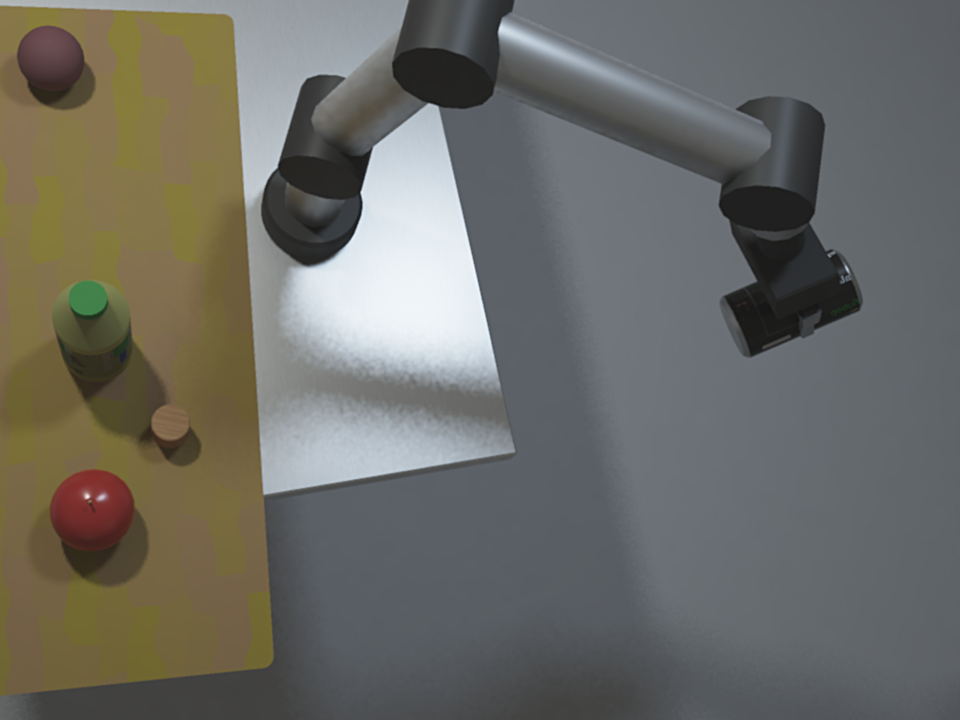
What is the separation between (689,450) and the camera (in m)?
2.115

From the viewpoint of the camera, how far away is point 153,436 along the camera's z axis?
1.075 meters

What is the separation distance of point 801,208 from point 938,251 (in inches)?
63.02

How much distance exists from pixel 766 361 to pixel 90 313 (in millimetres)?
1508

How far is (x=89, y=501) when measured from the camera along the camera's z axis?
0.983m

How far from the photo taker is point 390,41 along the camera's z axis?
879 millimetres

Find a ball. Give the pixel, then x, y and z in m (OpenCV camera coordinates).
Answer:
(50, 58), at (-0.400, -0.281, 1.104)

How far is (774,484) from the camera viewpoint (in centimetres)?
213.7

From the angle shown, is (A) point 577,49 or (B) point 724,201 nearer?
(A) point 577,49

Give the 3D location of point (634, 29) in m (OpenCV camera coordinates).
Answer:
(0.306, -0.654, 2.347)

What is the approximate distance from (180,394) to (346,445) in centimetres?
16.1

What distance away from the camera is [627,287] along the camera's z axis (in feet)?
7.145

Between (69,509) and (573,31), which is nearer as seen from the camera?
(69,509)

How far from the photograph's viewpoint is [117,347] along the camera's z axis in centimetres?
101.7

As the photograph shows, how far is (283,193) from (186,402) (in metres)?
0.222

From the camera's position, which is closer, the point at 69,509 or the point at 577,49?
the point at 577,49

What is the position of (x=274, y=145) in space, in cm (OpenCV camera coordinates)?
(-20.7, -21.6, 119.7)

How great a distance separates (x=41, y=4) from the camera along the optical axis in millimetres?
1179
